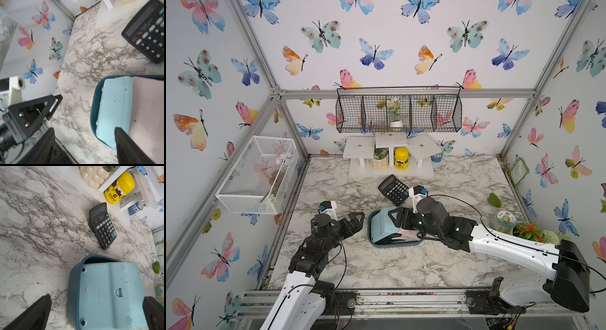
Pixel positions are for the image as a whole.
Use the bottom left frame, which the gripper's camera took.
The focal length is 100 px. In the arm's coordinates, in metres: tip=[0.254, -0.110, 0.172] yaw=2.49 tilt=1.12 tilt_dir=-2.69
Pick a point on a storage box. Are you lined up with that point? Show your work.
Storage box: pixel (72, 292)
Where the gripper would land if it went straight down: (42, 299)
Error right in the picture ≈ 0.045 m
Error up in the picture ≈ 0.012 m
Picture right, in the arm's axes = (cos(yaw), sin(yaw)) = (cos(2.49), sin(2.49)) = (-0.795, 0.606)
Picture up, in the arm's axes = (-sin(yaw), cos(yaw)) = (-0.606, -0.795)
Move = error right × picture right + error up × picture up = 0.045 × (-0.795, 0.606) + 0.012 × (-0.606, -0.795) = (-0.043, 0.018) m
Target = tip + move = (0.254, -0.110) + (-0.043, 0.018) = (0.211, -0.092) m
Length of the move = √((-0.043)² + 0.018²) = 0.047 m
Lined up (within 0.02 m)? 0.047 ≥ 0.02, so no
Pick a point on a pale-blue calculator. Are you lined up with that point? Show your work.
Pale-blue calculator: pixel (107, 292)
Where the gripper would land if it went straight down: (42, 299)
Error right in the picture ≈ 0.086 m
Error up in the picture ≈ 0.011 m
Picture right, in the arm's axes = (cos(yaw), sin(yaw)) = (cos(2.49), sin(2.49)) = (-0.795, 0.606)
Picture up, in the arm's axes = (-sin(yaw), cos(yaw)) = (-0.606, -0.795)
Move = error right × picture right + error up × picture up = 0.086 × (-0.795, 0.606) + 0.011 × (-0.606, -0.795) = (-0.075, 0.043) m
Target = tip + move = (0.254, -0.110) + (-0.075, 0.043) = (0.179, -0.067) m
Length of the move = √((-0.075)² + 0.043²) = 0.086 m
Lined up (within 0.02 m)? 0.086 ≥ 0.02, so no
